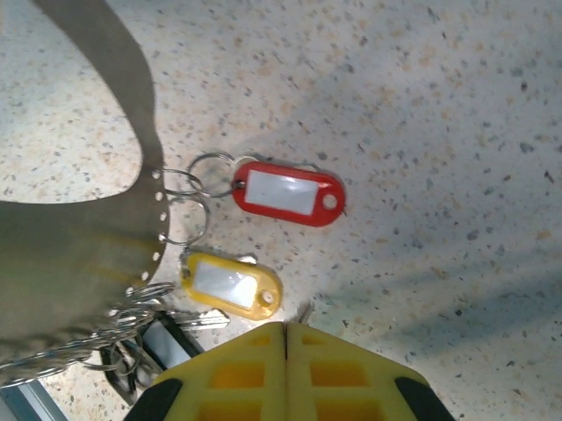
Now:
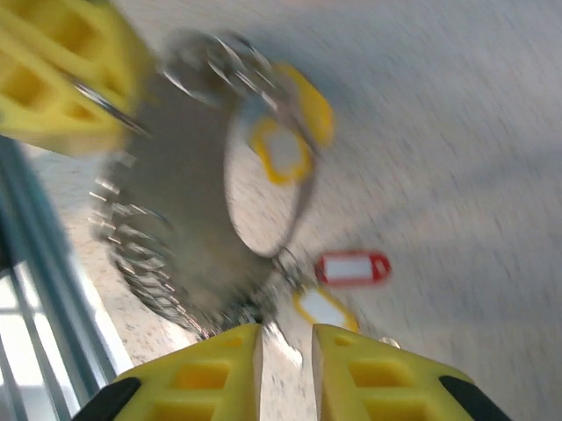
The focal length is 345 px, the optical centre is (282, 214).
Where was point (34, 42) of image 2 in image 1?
moved
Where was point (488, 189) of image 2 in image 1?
[503, 14]
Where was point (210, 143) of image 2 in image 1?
moved
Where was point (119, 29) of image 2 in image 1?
moved
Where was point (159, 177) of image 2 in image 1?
moved
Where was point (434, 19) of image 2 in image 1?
out of view
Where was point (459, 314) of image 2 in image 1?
[468, 259]
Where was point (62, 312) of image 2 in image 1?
out of view
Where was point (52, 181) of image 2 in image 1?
out of view
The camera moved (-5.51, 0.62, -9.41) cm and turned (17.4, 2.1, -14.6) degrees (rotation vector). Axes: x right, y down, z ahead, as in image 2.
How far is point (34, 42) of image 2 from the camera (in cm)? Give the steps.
Same point in image 1: it moved, so can't triangulate
Depth by eye ≈ 8.9 cm
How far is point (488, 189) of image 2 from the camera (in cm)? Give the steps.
Same point in image 1: (503, 14)
Lens distortion: small
Without the rotation = (503, 14) rotated by (-17.4, -2.1, 14.6) degrees = (492, 189)
Disparity in x = 492 − 488 = 4 px, too small to triangulate
Depth by eye ≈ 22.8 cm
